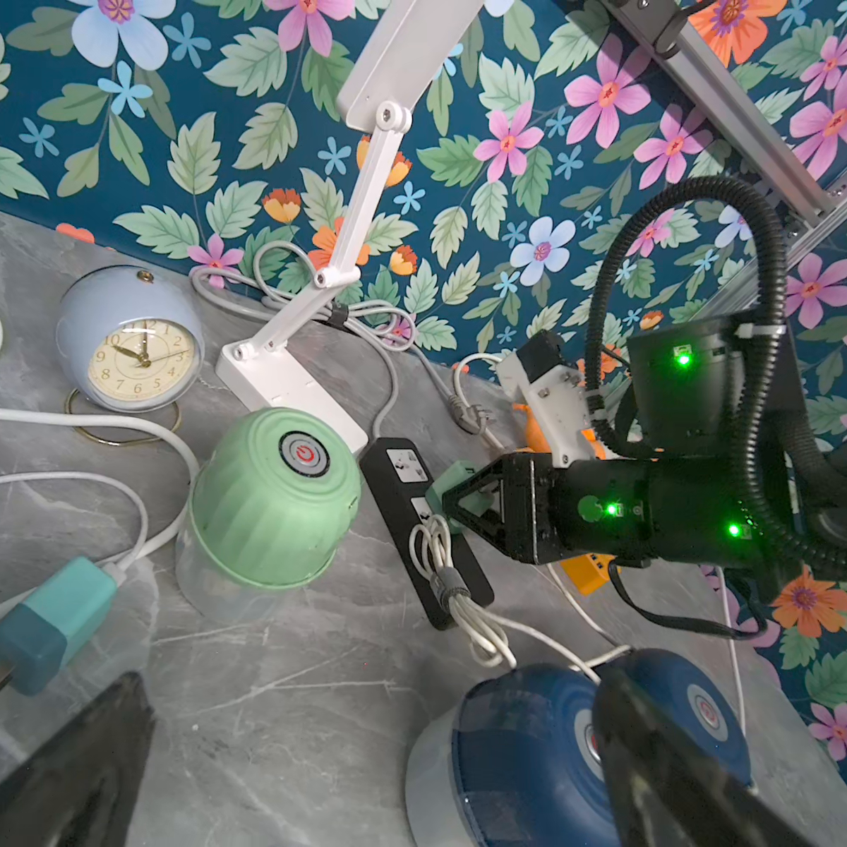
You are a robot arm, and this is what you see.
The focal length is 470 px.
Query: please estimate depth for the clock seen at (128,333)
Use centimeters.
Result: 28.8
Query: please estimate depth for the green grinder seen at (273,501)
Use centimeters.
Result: 22.9
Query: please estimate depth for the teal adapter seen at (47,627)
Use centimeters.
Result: 20.7
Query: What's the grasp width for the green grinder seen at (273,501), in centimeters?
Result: 8.1
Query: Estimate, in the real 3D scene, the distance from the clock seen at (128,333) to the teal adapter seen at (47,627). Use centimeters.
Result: 15.8
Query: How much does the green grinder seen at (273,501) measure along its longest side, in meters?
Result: 0.123
